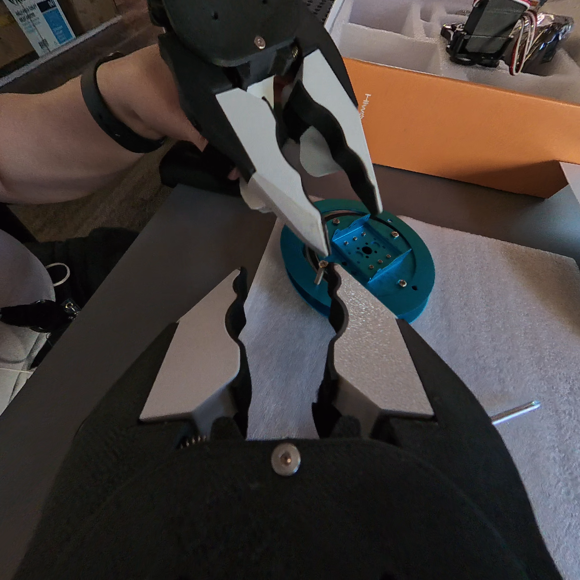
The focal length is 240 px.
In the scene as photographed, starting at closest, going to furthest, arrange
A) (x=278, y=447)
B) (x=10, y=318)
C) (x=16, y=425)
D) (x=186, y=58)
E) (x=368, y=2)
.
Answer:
(x=278, y=447)
(x=186, y=58)
(x=16, y=425)
(x=10, y=318)
(x=368, y=2)

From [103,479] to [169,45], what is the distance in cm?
16.8

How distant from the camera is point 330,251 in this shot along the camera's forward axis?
0.503 ft

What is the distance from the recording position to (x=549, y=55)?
283 mm

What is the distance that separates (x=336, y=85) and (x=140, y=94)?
0.138m

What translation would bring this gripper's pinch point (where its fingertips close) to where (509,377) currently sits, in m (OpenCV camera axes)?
(0.154, 0.074, 0.015)

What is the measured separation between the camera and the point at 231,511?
0.043m

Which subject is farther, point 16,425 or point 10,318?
point 10,318

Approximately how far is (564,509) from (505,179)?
28.4cm

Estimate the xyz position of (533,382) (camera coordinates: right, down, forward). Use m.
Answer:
(0.168, 0.064, 0.168)

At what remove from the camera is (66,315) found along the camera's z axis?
0.803 ft

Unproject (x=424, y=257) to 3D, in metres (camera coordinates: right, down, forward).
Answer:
(0.105, -0.025, 0.190)

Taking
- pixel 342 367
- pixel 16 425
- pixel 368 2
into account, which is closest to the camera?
pixel 342 367

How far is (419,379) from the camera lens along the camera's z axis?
0.232ft

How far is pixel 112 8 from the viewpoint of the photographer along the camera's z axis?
2.136 meters

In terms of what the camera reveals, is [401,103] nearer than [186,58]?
No

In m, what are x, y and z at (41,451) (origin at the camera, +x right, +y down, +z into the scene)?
(-0.136, 0.089, 0.133)

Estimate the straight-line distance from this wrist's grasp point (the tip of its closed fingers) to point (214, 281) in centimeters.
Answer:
7.0

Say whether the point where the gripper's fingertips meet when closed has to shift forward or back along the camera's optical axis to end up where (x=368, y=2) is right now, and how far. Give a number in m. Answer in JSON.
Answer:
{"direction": "forward", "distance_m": 0.224}

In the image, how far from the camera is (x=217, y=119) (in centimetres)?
12.2

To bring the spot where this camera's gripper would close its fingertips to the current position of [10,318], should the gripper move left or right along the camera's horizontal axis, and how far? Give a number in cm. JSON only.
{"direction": "left", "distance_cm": 23.4}

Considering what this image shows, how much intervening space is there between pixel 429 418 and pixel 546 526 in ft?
0.508

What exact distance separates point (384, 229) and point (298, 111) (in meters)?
0.107

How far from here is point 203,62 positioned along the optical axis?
12.0 cm

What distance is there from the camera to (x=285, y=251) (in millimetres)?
183

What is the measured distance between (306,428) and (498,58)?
1.311 ft

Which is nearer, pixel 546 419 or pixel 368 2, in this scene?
pixel 546 419
